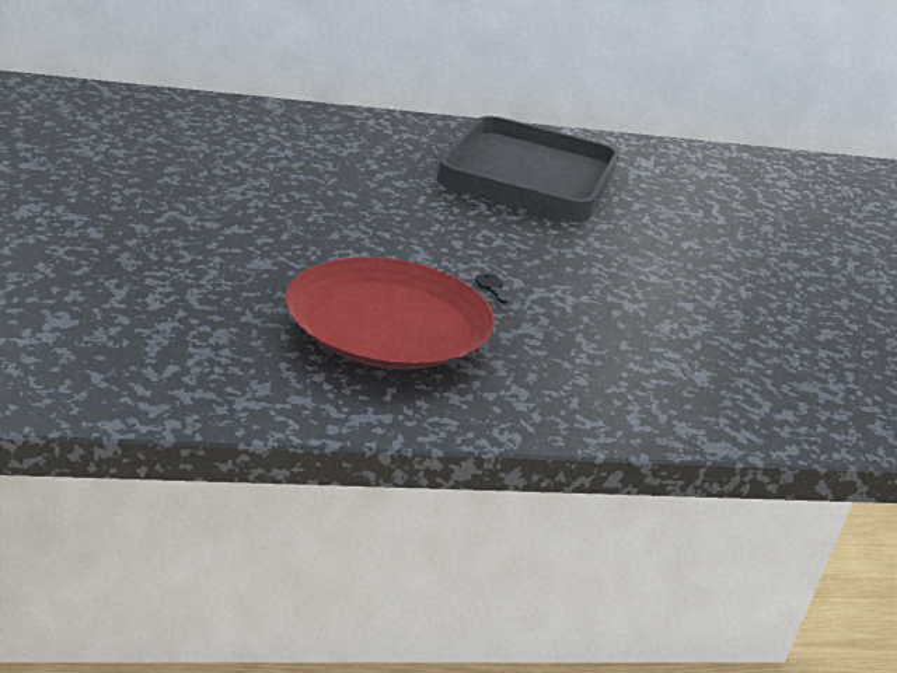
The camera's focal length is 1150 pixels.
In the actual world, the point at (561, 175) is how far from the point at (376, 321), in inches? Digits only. 15.0
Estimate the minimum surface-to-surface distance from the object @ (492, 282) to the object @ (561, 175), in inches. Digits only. 6.0
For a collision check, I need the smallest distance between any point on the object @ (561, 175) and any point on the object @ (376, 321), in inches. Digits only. 7.9
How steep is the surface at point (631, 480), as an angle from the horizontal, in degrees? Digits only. 90
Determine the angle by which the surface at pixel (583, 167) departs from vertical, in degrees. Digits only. 90
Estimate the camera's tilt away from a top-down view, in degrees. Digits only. 60
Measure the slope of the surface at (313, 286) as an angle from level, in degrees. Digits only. 41
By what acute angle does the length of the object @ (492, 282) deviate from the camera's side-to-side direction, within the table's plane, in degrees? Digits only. 69
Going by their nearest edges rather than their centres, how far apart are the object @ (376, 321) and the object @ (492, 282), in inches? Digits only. 1.3
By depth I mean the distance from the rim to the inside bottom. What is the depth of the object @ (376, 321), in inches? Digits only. 0.6
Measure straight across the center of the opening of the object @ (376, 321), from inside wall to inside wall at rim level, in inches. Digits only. 5.9
